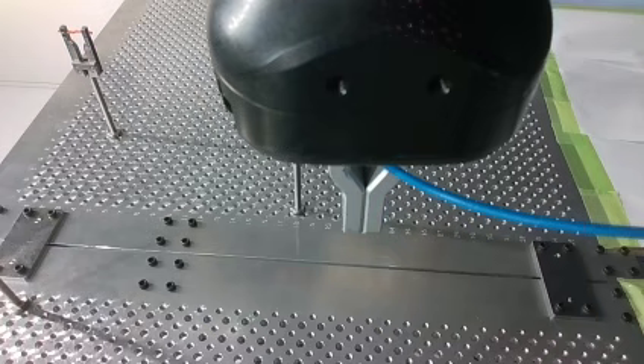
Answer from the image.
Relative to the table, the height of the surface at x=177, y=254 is 0.0 centimetres.
